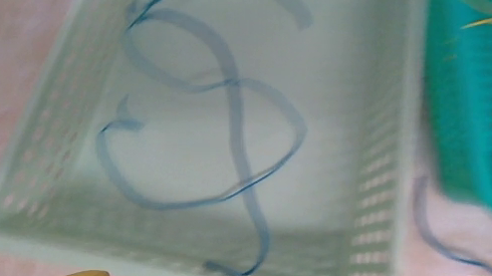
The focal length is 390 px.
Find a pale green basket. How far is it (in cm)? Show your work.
Location: (379, 208)
Opposite edges: (50, 55), (415, 126)
Apparent span = sqrt((415 - 50)^2 + (126 - 55)^2) = 372 px
Physical span: about 25.6 cm
Depth = focal length * physical span / apparent span = 390 * 25.6 / 372 = 26.8 cm
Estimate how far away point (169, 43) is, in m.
0.360
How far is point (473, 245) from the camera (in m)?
0.350
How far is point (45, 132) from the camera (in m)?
0.263
